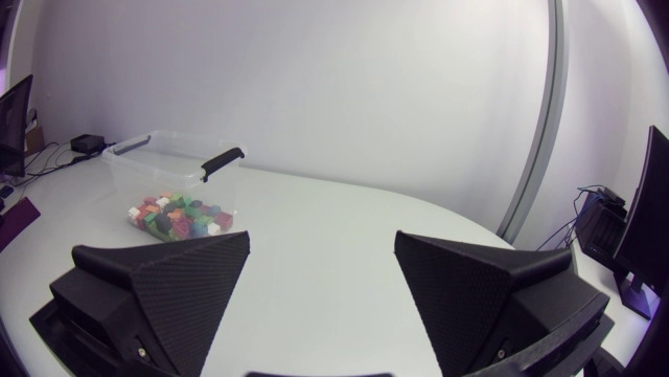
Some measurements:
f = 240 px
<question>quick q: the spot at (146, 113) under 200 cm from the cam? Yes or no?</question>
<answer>Yes.</answer>
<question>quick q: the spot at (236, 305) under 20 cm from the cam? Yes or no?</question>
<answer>No.</answer>
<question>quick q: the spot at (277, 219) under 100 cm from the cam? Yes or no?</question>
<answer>Yes.</answer>
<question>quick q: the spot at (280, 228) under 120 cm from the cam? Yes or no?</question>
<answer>Yes.</answer>
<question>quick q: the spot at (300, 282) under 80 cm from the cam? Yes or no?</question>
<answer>Yes.</answer>
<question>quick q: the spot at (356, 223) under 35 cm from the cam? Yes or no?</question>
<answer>No.</answer>
